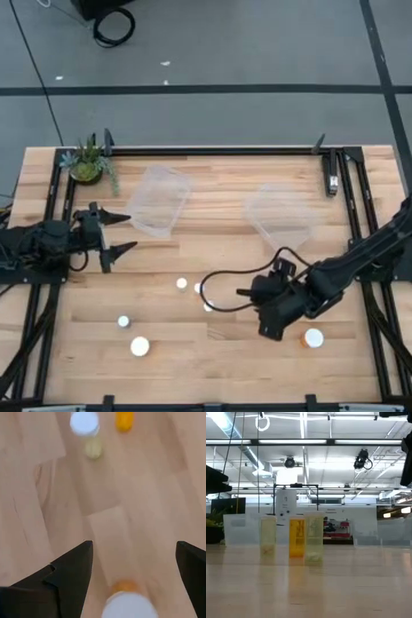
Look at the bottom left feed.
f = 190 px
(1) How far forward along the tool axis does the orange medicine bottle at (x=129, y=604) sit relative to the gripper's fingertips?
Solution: 0.019 meters
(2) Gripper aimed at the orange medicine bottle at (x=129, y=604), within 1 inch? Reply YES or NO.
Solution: NO
